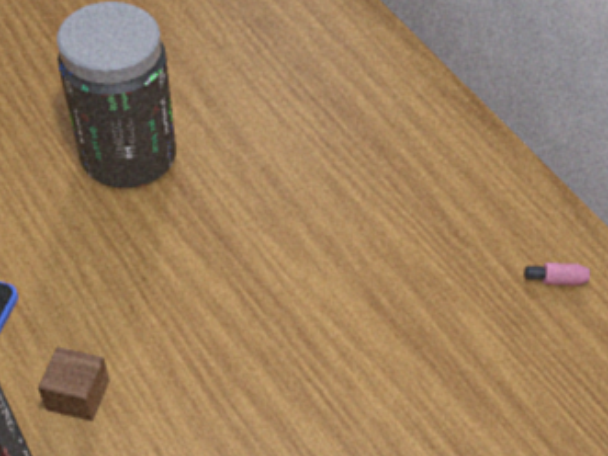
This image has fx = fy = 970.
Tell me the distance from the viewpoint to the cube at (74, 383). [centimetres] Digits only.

59.1

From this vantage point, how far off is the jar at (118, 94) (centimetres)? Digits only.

65.2

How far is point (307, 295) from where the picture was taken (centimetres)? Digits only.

67.5

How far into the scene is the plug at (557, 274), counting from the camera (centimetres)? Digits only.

67.7

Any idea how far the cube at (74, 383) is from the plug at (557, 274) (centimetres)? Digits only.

33.4

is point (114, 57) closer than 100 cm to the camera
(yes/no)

Yes.

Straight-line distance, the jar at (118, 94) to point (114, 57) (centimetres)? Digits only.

2.4

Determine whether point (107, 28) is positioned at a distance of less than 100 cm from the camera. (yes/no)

Yes.

